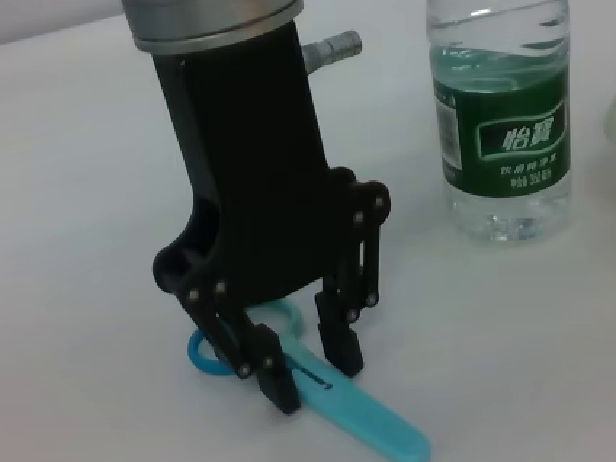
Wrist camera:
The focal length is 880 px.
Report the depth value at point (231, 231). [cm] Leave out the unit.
28.8

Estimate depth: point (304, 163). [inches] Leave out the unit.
11.5

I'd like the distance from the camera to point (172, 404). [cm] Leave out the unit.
36.5

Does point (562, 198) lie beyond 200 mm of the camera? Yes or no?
yes

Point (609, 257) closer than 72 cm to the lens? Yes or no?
yes

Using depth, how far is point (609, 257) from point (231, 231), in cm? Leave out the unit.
18.9

